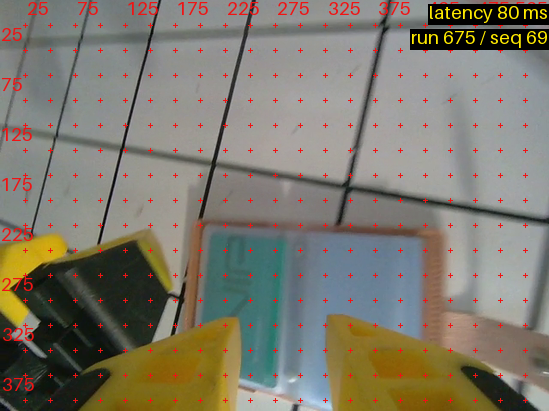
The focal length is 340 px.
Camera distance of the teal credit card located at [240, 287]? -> 21.0 cm
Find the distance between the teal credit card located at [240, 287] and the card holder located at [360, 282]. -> 7.3 cm
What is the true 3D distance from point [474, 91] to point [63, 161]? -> 34.4 cm
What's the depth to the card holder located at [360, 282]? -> 18.5 cm
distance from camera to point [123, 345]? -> 14.9 cm
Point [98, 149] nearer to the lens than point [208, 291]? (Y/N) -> N
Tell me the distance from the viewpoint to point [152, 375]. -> 6.8 cm
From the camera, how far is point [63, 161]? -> 32.5 cm
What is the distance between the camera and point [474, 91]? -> 17.6 cm
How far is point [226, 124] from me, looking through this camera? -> 24.4 cm
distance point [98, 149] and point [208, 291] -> 17.7 cm
